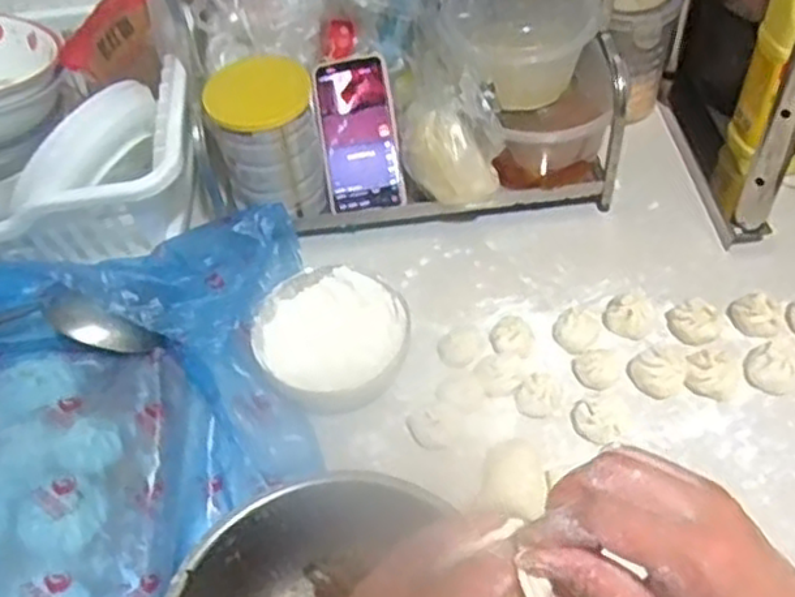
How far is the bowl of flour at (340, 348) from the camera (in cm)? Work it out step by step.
Edge pixels: (249, 339), (409, 339)
Actual span parallel to the image plane ≈ 14.4 cm
Span in the image = 409 - 249 = 160 px
Focal length ≈ 830 px
Distance = focal length * actual span / span in the image = 830 * 14.4 / 160 = 74.7 cm
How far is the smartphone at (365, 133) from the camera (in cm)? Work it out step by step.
Edge pixels: (346, 58), (370, 208)
Actual span parallel to the image plane ≈ 15.6 cm
Span in the image = sqrt((370 - 346)^2 + (208 - 58)^2) = 152 px
Distance = focal length * actual span / span in the image = 830 * 15.6 / 152 = 85.2 cm
